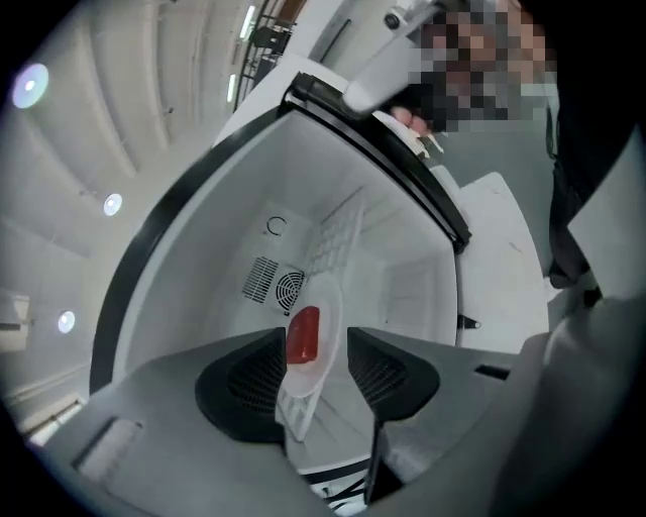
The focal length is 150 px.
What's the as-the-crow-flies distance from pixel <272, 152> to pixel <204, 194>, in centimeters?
12.2 cm
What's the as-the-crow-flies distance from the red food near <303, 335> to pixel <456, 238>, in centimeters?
40.2 cm
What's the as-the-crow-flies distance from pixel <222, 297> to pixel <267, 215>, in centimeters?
19.1 cm
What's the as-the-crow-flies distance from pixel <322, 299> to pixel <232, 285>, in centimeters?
17.8 cm
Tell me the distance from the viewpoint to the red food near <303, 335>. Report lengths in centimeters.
15.5 cm
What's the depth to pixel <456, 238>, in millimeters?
302 mm
